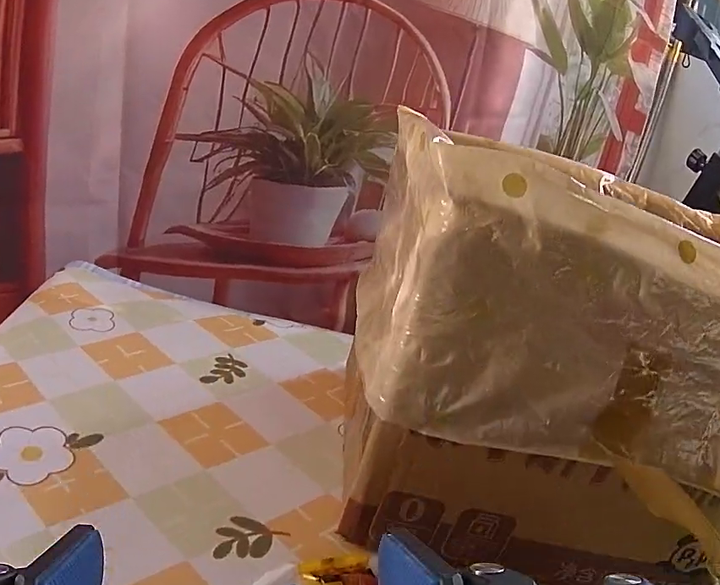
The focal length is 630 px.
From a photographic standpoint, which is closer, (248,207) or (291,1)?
(291,1)

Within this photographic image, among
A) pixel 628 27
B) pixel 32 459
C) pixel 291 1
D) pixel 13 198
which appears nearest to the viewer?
pixel 32 459

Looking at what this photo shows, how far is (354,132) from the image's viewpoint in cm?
78.8

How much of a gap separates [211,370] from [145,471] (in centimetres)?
12.9

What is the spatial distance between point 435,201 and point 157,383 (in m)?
0.268

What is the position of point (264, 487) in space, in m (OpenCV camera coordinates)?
(-0.058, 0.121, 0.377)

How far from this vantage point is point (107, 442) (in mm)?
372

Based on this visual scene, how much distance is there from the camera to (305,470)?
40.2cm

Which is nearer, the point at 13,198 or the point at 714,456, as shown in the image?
the point at 714,456

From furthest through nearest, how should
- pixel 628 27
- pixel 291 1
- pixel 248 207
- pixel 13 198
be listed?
pixel 628 27 → pixel 248 207 → pixel 291 1 → pixel 13 198

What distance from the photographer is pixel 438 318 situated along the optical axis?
287 mm

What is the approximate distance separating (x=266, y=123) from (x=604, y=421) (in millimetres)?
543

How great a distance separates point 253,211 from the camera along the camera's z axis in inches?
30.26

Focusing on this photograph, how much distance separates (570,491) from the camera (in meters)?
0.325

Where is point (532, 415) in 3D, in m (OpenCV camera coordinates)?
(0.087, 0.058, 0.302)

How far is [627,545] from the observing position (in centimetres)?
34.1

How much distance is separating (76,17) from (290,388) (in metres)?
0.416

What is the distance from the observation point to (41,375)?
0.415m

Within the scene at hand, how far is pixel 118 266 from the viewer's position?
70.8 cm

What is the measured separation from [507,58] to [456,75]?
9.9cm

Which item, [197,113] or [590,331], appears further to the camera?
[197,113]

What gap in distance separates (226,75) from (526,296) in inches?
19.85

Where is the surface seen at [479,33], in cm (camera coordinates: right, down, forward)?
(17.5, -35.9, 81.7)
